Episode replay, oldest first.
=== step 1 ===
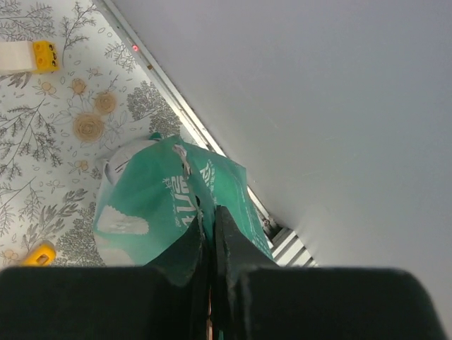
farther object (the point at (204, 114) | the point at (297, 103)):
point at (204, 114)
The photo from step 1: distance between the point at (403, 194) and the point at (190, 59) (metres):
0.29
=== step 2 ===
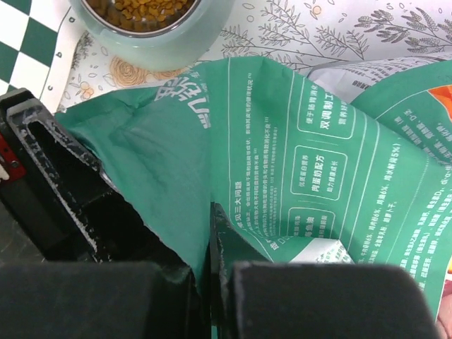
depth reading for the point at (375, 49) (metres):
0.30
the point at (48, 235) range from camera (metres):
0.10
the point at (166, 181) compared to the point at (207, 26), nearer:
point at (166, 181)
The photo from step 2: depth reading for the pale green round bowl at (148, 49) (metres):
0.26
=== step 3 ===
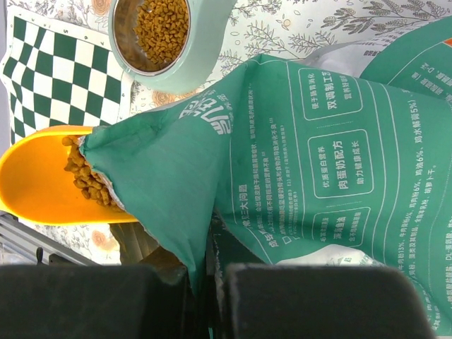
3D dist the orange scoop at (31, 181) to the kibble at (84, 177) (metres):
0.03
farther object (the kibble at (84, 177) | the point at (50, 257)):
point at (50, 257)
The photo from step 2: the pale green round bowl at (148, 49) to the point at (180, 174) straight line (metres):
0.20
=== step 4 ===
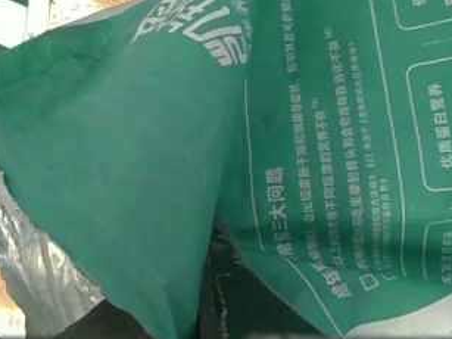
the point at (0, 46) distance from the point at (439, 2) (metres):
0.42
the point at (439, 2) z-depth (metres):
0.16
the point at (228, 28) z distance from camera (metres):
0.12
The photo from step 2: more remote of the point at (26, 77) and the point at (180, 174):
point at (26, 77)
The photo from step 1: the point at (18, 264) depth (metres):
0.39
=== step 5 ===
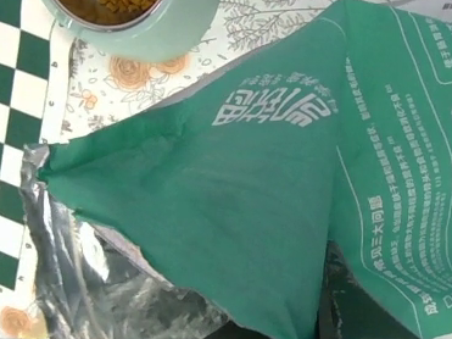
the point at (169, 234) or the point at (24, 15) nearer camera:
point at (169, 234)
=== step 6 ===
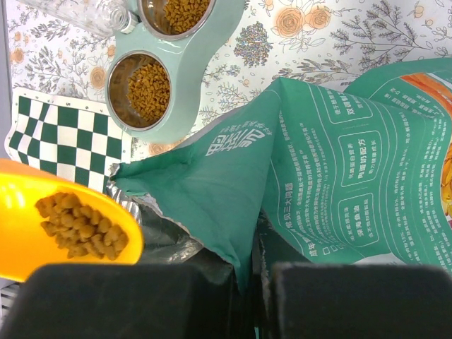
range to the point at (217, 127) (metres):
0.15
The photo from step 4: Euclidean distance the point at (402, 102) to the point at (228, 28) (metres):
0.06
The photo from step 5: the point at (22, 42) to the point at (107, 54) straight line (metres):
0.09
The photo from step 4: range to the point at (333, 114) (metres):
0.16
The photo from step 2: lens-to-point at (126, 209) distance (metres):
0.11
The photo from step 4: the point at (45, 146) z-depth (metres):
0.11
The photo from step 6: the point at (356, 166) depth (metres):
0.17
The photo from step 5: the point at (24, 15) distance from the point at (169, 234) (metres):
0.47
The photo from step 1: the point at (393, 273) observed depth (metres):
0.03
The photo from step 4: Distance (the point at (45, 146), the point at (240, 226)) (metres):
0.06
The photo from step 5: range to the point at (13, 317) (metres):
0.59
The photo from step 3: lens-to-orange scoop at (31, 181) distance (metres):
0.17
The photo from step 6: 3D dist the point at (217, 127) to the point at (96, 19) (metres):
0.50
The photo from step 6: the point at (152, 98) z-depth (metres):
0.49
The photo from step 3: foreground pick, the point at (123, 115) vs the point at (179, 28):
point at (179, 28)
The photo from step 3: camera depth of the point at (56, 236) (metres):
0.62
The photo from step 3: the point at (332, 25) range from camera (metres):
0.34
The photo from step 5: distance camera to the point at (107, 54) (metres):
0.50
